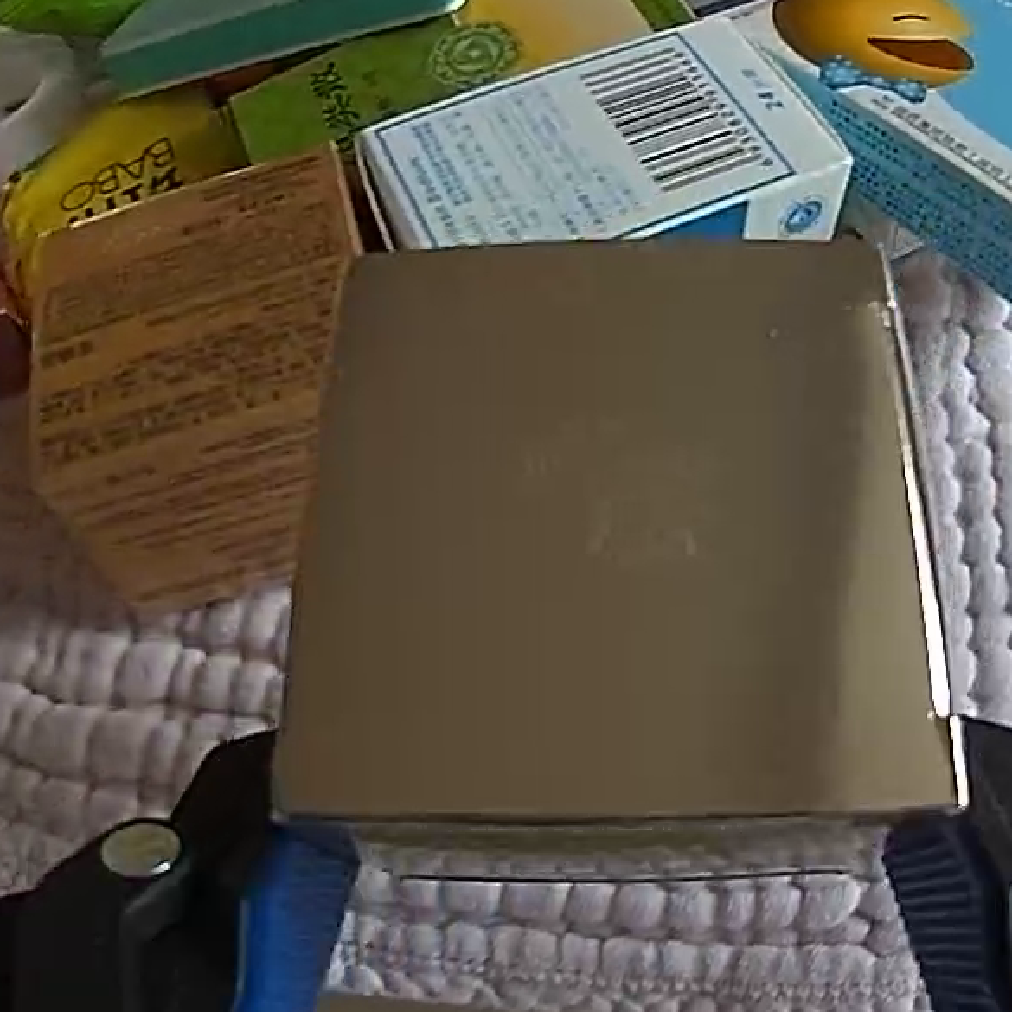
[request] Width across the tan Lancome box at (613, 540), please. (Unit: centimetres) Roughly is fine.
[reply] 5 centimetres, roughly.
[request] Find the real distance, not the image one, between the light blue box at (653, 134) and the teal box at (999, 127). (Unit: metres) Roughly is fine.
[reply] The distance is about 0.07 metres.
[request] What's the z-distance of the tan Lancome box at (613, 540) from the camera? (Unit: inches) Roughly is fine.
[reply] Estimated at 3 inches.
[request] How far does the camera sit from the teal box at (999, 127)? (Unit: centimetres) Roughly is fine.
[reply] Its depth is about 19 centimetres.
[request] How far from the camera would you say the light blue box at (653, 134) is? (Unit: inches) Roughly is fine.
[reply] Maybe 7 inches.
